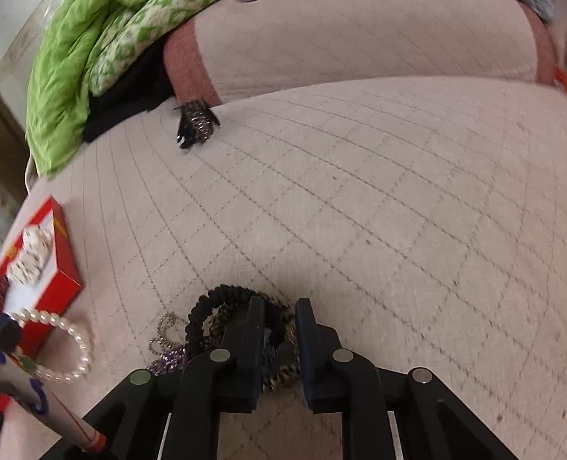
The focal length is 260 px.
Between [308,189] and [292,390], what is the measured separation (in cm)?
14.3

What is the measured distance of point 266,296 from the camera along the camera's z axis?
0.498 feet

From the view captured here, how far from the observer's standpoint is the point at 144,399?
0.176ft

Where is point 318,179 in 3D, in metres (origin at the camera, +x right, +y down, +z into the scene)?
(0.028, -0.041, 0.205)

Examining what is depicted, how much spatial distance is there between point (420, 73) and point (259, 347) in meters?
0.45

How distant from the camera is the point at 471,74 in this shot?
0.30 m

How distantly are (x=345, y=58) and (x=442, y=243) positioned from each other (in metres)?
0.33

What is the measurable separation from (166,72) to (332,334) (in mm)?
537

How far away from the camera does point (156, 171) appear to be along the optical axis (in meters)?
0.29

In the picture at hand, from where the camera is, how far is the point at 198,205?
0.22m

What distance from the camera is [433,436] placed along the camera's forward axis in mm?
41

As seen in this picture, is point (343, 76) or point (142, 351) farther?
point (343, 76)

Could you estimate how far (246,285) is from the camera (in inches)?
6.43

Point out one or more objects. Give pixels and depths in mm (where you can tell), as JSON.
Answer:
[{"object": "bracelet", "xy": [81, 348]}, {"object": "black scrunchie", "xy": [214, 305], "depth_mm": 136}]

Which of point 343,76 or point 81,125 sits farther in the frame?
point 81,125

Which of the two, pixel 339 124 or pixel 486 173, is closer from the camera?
pixel 486 173

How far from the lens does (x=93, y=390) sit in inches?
5.17

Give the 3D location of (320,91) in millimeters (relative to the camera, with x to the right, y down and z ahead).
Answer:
(52, -192, 321)
